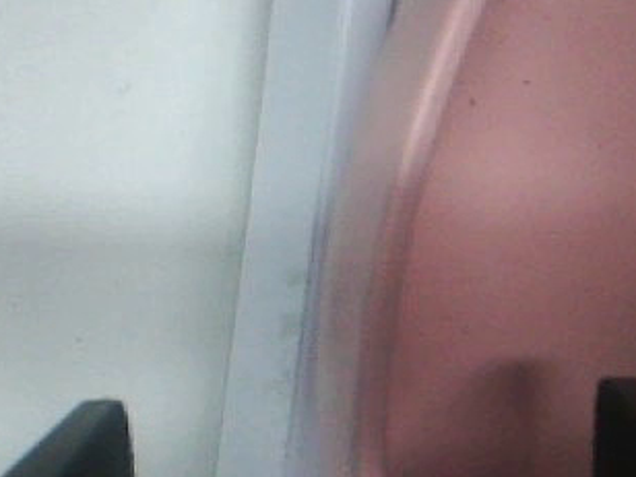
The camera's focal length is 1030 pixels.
What depth does the camera see pixel (486, 267) at? Give it in m. Roughly is fine. Leave out the unit.
Answer: 0.15
Please report the distance between the lens and pixel (608, 211). Give it in m. Roughly is fine. Leave out the unit.
Answer: 0.15
Compute the depth of pixel (277, 451) in camera coordinates. Give it in m. Roughly is fine. Leave out the unit.
Answer: 0.15
what depth is pixel (1, 444) at
Give it in m. Roughly is fine. Leave out the unit.
Answer: 0.18
How far away does pixel (440, 345) sit from the point where this was shot? Give it in m. Roughly is fine. Leave out the unit.
Answer: 0.15
